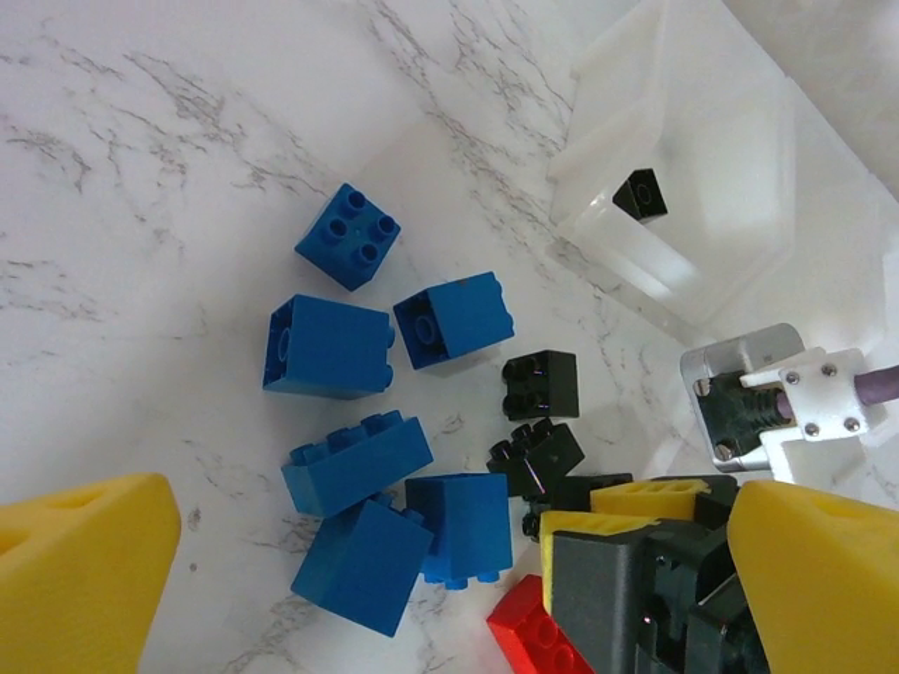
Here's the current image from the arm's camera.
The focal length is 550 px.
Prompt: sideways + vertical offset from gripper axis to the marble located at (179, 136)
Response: Left 11.1 cm and up 3.4 cm.

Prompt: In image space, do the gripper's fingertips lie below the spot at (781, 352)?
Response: Yes.

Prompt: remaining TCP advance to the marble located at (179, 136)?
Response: 15.7 cm.

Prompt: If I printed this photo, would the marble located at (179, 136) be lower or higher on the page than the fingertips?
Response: Higher.

